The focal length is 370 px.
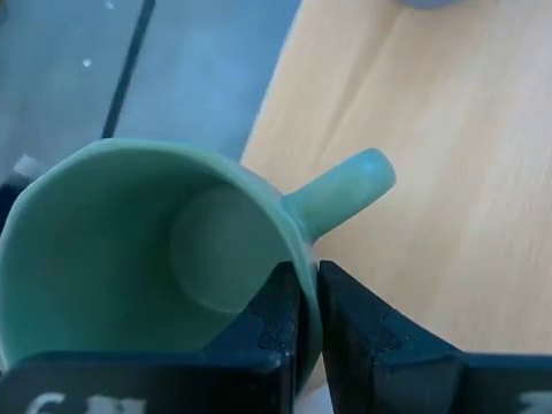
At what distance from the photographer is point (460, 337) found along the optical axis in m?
0.182

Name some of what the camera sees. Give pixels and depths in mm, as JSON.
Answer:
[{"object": "teal-green mug", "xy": [146, 265], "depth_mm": 150}]

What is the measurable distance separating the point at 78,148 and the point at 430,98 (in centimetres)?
192.4

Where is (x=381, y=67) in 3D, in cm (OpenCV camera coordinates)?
(6.0, -8.0, 21.3)

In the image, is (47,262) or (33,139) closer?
(47,262)

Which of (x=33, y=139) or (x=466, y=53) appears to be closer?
(x=466, y=53)

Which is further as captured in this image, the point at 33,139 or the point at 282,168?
the point at 33,139

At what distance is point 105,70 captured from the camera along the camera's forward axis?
5.828 ft

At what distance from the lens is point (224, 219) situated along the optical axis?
6.00 inches

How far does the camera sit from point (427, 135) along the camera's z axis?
199 mm

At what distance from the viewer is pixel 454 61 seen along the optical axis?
198mm

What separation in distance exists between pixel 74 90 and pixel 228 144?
0.983 metres

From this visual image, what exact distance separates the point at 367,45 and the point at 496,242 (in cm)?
12.9

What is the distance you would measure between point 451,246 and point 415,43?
113 mm

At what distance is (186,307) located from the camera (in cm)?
15.4

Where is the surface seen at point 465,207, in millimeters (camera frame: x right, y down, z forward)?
(95, 0, 189)

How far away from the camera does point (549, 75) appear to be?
18.1 cm

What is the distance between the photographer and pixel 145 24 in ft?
5.583
